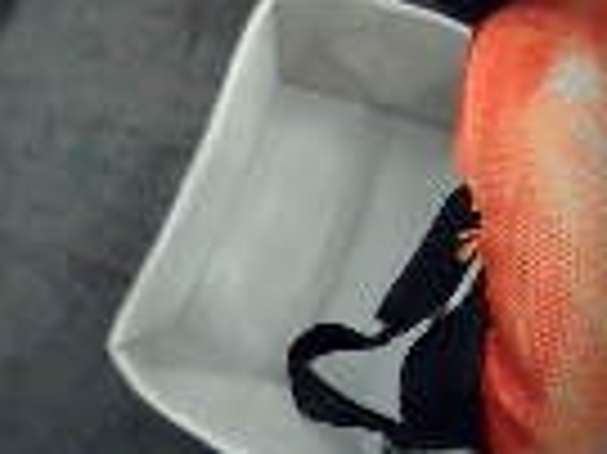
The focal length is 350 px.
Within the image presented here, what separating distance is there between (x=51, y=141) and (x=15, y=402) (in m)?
1.048

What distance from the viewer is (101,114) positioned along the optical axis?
3.457 ft

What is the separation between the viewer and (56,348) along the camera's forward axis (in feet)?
3.221

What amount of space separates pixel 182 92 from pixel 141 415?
3.425 feet

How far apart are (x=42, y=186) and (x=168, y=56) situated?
2.241 feet

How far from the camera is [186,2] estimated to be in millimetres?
1105

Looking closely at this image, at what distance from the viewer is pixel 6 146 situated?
1033mm

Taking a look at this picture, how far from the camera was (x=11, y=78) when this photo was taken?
1058 mm

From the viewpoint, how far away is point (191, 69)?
107.4 centimetres

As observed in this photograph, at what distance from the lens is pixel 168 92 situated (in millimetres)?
1067

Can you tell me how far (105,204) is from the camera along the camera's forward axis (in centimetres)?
102.6

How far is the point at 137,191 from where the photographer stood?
1032mm

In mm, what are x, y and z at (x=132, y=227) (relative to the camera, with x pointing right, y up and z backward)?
(-509, -11, -1022)

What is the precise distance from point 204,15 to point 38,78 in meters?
0.757

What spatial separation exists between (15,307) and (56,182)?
52.0cm

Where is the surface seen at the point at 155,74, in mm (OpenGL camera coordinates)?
(-460, 525, -1072)

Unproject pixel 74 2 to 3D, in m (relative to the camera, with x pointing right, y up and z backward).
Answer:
(-0.870, 1.000, -1.102)

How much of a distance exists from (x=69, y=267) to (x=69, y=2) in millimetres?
1192
